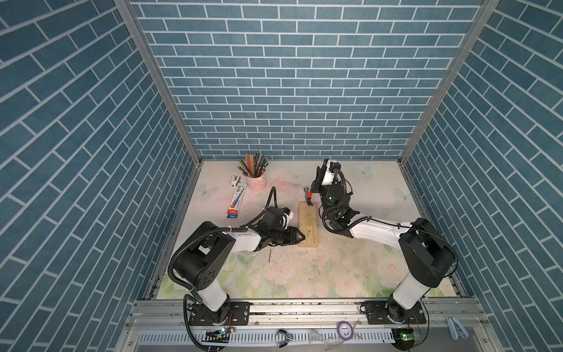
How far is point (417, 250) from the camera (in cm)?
46.8
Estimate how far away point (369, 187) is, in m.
1.133
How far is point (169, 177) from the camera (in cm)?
99.5
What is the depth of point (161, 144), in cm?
93.3
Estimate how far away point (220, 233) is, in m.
0.530
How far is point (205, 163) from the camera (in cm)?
123.1
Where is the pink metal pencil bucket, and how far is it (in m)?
(256, 185), 1.032 m
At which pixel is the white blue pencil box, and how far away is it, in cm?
(233, 209), 100.9 cm
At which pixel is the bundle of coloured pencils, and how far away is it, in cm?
(251, 166), 104.4 cm
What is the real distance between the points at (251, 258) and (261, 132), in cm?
61.9
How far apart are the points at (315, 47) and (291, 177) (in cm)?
60.1
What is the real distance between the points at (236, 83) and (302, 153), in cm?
50.7
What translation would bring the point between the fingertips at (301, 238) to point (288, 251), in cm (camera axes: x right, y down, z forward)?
-5.3, 5.4, -0.1
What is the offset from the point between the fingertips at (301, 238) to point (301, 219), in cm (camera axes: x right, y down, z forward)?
0.2, -6.8, 5.1
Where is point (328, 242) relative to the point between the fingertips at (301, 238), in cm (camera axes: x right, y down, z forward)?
11.7, 2.3, 2.6
